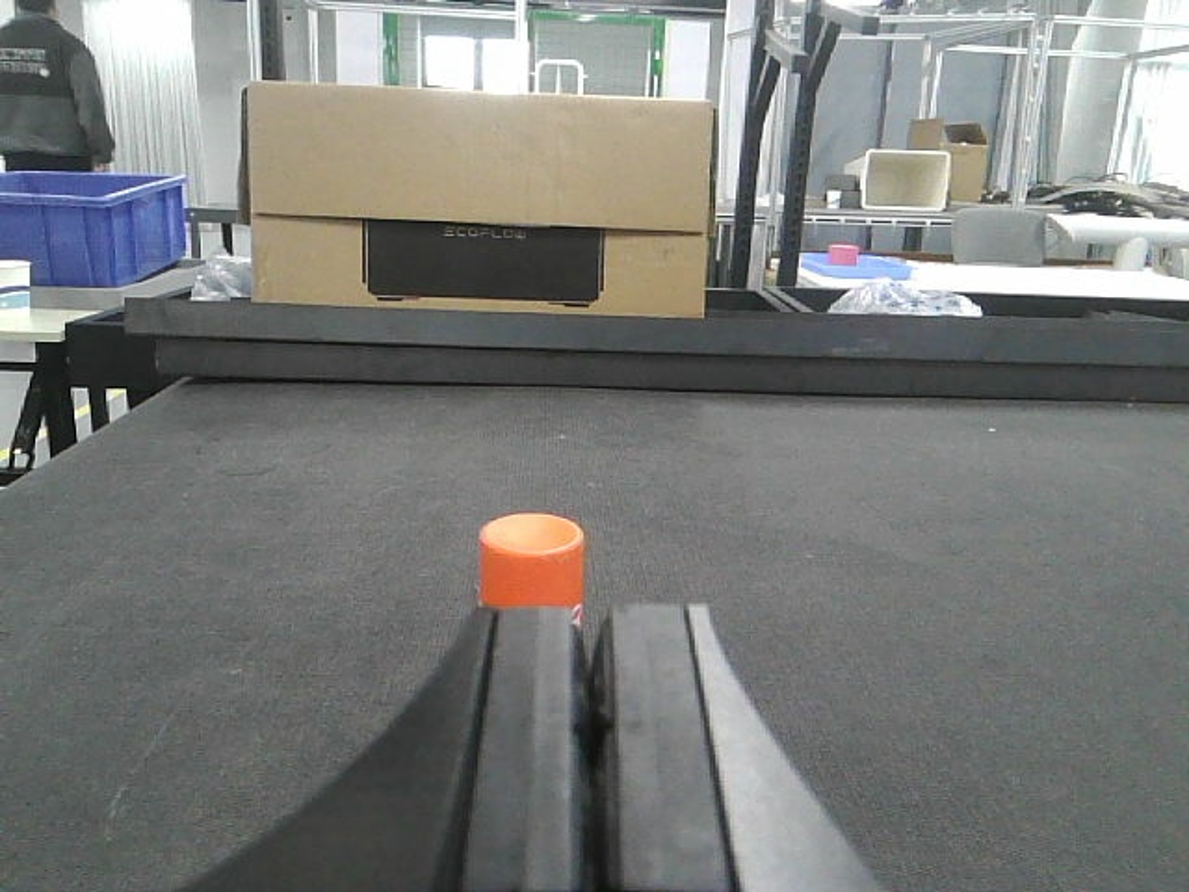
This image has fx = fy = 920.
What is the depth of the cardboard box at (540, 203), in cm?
89.0
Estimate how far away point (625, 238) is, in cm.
90.2
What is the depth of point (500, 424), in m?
0.80
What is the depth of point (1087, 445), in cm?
78.9
